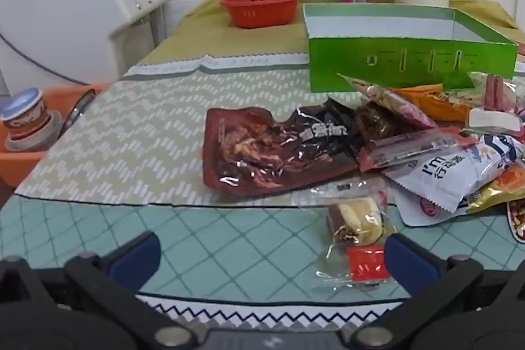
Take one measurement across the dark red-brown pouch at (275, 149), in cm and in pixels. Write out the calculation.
Actual size: about 14.0 cm
Endpoints: (202, 155), (365, 142)
Size in the image = sqrt((365 - 202)^2 + (155 - 142)^2) = 164 px
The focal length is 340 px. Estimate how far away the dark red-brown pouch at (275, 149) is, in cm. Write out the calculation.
Distance from the camera = focal length * actual size / size in the image = 340 * 14.0 / 164 = 29.0 cm
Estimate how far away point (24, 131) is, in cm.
57.6
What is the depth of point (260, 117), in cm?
32.1
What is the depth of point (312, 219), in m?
0.244
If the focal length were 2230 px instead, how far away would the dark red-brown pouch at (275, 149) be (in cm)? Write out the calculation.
Distance from the camera = focal length * actual size / size in the image = 2230 * 14.0 / 164 = 190.4 cm
